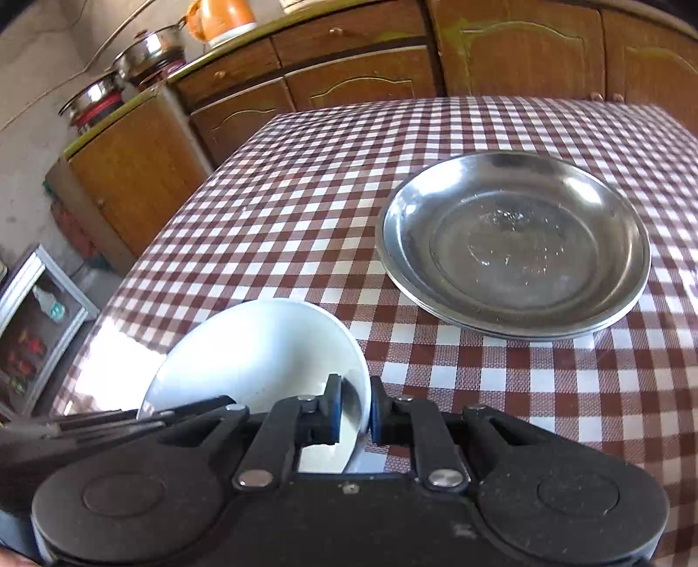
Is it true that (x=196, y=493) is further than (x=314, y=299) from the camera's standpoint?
No

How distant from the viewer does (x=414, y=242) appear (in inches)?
9.81

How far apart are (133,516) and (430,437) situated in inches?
2.72

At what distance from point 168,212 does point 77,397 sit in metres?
0.92

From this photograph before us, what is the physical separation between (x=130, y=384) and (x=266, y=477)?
283 millimetres

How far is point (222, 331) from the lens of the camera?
171 mm

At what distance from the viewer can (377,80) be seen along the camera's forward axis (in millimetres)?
636

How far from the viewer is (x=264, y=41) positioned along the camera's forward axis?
1.973 ft

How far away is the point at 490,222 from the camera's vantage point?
0.25 metres

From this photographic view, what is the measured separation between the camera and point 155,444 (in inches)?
2.48

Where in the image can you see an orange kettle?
(222,17)

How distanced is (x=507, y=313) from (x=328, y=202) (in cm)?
23.1

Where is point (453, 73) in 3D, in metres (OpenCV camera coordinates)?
(0.229, -0.517, 0.557)

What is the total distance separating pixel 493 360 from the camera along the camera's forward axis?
0.608 feet

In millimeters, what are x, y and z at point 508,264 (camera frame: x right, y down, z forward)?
(118, -31, 221)

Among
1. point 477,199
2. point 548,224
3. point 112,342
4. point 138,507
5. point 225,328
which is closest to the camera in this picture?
point 138,507

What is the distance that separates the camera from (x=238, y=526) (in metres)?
0.04

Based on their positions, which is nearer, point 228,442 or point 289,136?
point 228,442
